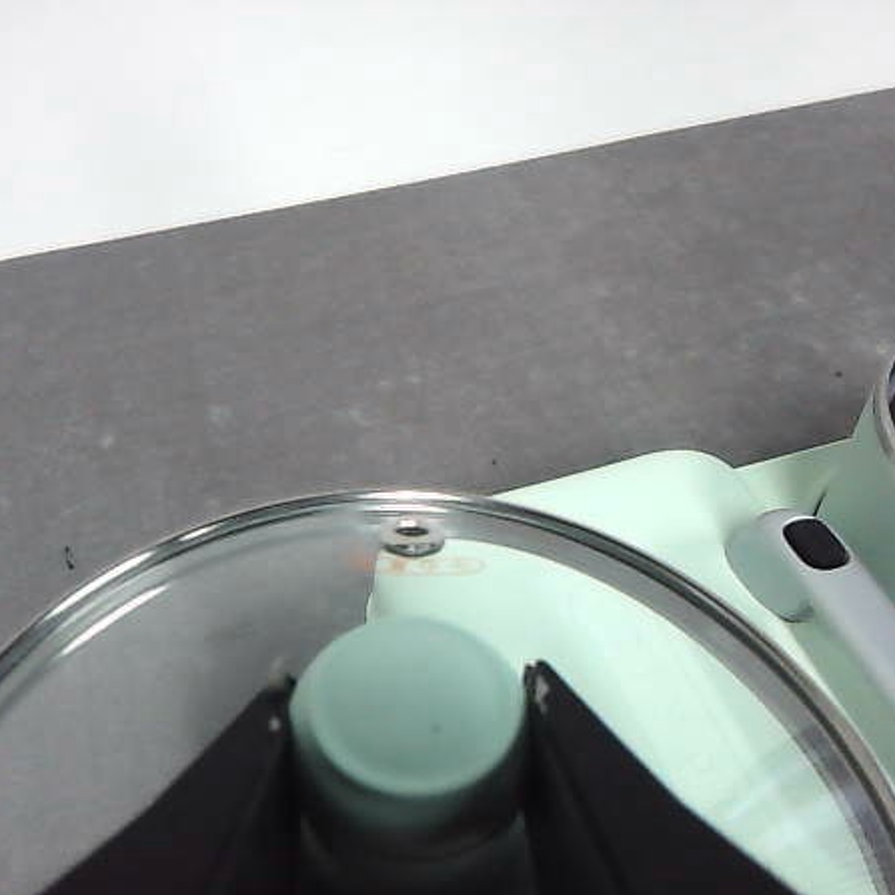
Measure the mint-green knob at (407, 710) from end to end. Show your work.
Actual size ≈ 2.9 cm
Edge pixels: (407, 617), (407, 855)
Size in the image = 855 − 617 = 238 px
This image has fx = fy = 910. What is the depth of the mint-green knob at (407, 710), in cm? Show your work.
Distance = focal length × actual size ÷ size in the image = 910 × 2.9 ÷ 238 = 11.1 cm
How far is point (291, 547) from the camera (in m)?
0.184
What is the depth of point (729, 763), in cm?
15.7
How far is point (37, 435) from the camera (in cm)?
53.0
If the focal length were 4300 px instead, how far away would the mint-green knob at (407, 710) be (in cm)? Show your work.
Distance = focal length × actual size ÷ size in the image = 4300 × 2.9 ÷ 238 = 52.4 cm
